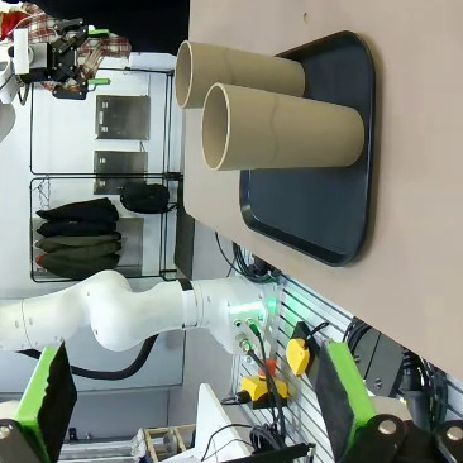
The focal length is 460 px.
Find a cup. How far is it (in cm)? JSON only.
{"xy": [252, 129], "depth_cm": 40.7}
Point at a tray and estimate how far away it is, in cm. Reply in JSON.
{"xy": [311, 209], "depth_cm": 56.4}
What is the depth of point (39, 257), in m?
3.900
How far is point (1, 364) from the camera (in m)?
4.079
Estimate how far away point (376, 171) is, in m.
0.439
